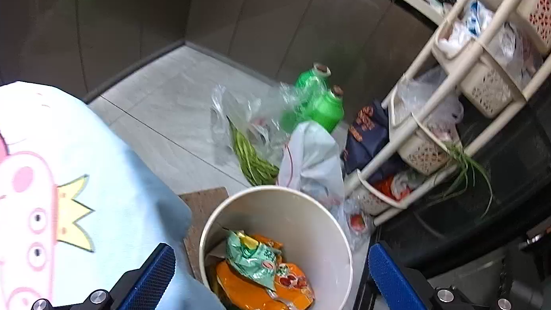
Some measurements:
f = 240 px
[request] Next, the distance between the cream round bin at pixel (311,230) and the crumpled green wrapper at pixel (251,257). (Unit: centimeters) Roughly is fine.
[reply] About 10 cm
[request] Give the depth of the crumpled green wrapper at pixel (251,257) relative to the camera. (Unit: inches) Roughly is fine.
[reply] About 13 in
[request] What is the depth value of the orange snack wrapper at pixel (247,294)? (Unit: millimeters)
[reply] About 310 mm
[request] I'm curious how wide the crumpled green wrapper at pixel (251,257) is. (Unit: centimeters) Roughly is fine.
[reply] About 5 cm
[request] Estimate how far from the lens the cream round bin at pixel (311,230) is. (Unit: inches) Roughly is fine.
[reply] About 14 in
